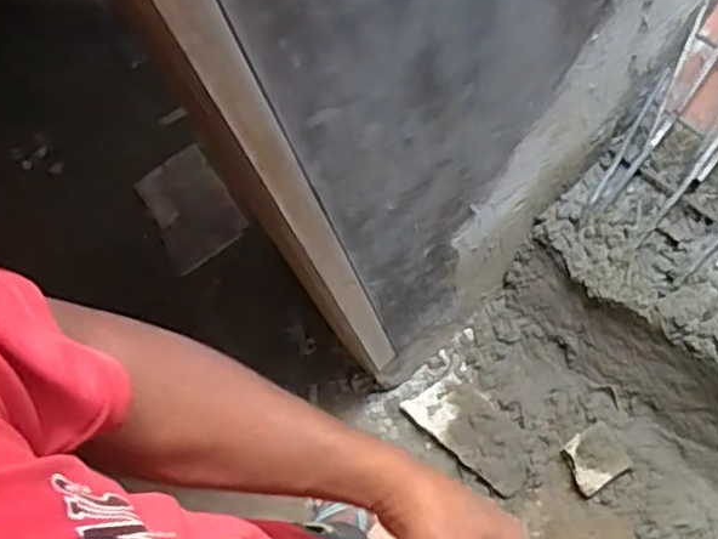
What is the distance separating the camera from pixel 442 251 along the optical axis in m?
1.267

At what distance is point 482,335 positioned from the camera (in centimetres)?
157.6

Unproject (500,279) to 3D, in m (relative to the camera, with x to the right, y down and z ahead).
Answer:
(0.298, 0.022, 1.520)

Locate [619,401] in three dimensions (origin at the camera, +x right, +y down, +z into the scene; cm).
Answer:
(53.2, 26.9, 144.8)

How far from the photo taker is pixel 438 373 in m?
1.540

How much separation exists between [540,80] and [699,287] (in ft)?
1.741

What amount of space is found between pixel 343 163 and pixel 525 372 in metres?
0.816

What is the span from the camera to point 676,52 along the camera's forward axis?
1391 mm

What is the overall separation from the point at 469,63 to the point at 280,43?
326mm

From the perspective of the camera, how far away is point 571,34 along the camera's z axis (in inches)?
42.82

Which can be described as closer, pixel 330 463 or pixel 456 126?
pixel 330 463

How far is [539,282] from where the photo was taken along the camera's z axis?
59.48 inches

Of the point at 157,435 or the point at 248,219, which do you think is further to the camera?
the point at 248,219

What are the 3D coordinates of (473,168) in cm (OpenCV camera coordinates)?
(18.1, -15.9, 114.6)

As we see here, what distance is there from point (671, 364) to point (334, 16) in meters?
0.965

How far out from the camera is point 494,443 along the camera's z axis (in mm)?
1456

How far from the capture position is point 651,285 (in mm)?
1327

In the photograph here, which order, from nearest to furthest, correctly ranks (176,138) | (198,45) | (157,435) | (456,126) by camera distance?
(157,435) → (198,45) → (456,126) → (176,138)

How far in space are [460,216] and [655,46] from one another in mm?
518

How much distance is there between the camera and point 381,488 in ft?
1.551

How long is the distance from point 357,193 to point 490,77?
0.251 m

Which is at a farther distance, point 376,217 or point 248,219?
point 248,219

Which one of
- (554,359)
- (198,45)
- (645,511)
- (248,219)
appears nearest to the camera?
(198,45)
